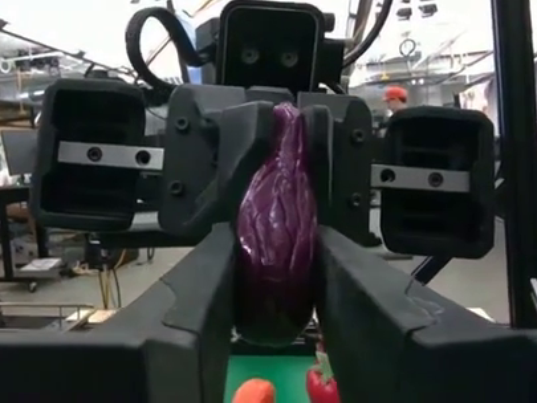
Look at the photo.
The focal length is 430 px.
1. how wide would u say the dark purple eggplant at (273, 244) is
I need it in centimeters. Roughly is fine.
About 2 cm.
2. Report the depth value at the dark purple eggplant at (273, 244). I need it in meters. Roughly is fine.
It's about 0.09 m away.
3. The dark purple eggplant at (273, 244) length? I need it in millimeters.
I'd say 56 mm.
